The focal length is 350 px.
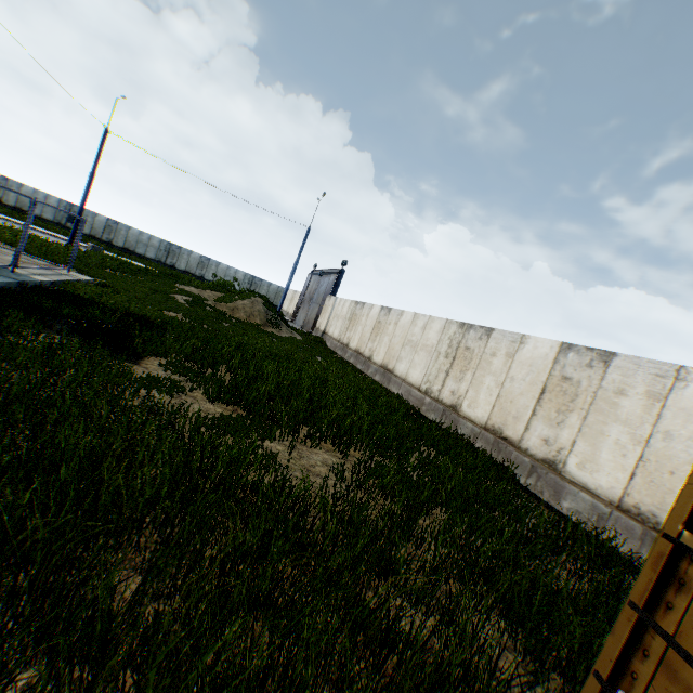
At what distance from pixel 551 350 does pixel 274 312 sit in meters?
16.4

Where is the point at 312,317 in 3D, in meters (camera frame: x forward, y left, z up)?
(31.83, 3.13, 2.64)

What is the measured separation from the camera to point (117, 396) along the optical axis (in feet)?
15.5

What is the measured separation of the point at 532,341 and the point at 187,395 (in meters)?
8.68

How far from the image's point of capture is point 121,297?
39.2ft

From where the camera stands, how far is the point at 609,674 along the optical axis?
66.2 inches

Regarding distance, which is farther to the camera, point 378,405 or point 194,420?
point 378,405

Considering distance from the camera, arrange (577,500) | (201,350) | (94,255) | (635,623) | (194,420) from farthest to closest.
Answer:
(94,255)
(201,350)
(577,500)
(194,420)
(635,623)

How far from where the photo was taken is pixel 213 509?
10.9ft

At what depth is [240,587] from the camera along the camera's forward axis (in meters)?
2.32

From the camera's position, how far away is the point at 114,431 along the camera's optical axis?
364cm

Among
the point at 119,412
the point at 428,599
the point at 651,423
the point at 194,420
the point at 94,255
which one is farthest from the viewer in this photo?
the point at 94,255

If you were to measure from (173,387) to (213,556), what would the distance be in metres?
4.07

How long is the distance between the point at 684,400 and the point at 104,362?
10.2 meters

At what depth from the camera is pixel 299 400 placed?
7.35 meters

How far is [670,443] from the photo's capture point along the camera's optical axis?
6.21 meters

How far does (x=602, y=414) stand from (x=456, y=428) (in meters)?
3.82

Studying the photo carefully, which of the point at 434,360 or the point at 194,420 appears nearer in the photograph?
the point at 194,420

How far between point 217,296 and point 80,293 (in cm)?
1080

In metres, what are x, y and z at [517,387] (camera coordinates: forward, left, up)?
(9.49, -4.67, -1.11)

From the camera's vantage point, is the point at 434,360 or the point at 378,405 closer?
the point at 378,405

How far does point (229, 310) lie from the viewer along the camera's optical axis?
20.2 m

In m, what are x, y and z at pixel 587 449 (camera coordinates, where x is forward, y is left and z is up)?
(7.41, -5.15, -2.21)
